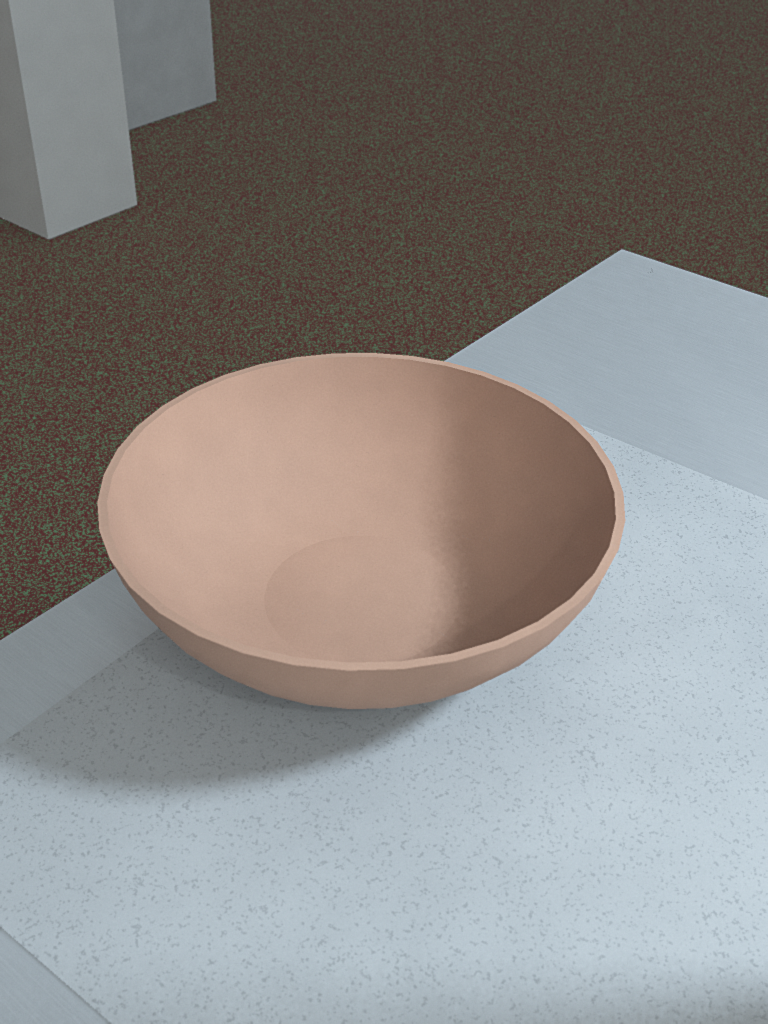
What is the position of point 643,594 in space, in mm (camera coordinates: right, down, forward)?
(95, 30, 430)

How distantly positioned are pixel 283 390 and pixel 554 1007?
0.25 meters

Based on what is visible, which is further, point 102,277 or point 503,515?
point 102,277

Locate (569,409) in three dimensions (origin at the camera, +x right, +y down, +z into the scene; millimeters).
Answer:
(84, -46, 529)

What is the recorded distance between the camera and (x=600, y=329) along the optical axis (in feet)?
1.93

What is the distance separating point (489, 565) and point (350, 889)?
142 millimetres

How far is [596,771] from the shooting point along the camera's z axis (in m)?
0.36

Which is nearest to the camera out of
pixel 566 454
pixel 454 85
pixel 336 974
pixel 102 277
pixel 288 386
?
pixel 336 974

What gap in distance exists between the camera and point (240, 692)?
1.270 feet

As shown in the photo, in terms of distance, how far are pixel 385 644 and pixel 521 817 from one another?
0.08m

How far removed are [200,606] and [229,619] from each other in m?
0.01

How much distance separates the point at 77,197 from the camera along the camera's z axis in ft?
6.92

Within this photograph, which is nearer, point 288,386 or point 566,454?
point 566,454

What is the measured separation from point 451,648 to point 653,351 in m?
0.24

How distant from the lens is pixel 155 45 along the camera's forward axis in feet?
8.21

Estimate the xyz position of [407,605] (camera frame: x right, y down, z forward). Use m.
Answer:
(0.008, 0.033, 0.417)

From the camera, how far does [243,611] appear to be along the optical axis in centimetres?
41.1

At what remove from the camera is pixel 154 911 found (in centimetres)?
32.2

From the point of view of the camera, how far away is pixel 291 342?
1827 mm

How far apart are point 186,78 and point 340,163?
466mm

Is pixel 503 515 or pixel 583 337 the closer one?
pixel 503 515

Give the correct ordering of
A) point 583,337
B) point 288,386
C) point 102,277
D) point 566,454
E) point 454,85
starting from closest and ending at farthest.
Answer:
point 566,454, point 288,386, point 583,337, point 102,277, point 454,85

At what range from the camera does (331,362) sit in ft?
1.49
